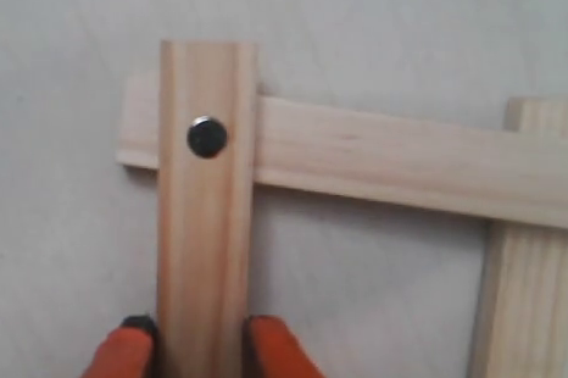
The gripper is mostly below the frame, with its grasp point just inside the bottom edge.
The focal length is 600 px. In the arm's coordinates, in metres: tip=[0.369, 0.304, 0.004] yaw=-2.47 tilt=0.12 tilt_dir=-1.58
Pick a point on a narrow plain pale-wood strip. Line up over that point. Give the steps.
Narrow plain pale-wood strip: pixel (441, 166)
Going straight down, the gripper lands at: (202, 361)
Gap right in the picture ≈ 0.047 m
Gap up in the picture ≈ 0.040 m
Picture right, in the arm's axes = (cos(yaw), sin(yaw)) = (cos(-2.47), sin(-2.47)) = (-0.783, -0.622)
Picture up, in the arm's axes = (-sin(yaw), cos(yaw)) = (0.622, -0.783)
Move = gap right · picture right + gap up · picture up = 0.047 · (-0.783, -0.622) + 0.040 · (0.622, -0.783) = (-0.012, -0.061) m
Target = tip + move = (0.369, 0.304) + (-0.012, -0.061) = (0.357, 0.243) m
Distance to move = √((-0.012)² + (-0.061)²) = 0.062 m
Already lined up (within 0.02 m)? 0.062 ≥ 0.02, so no
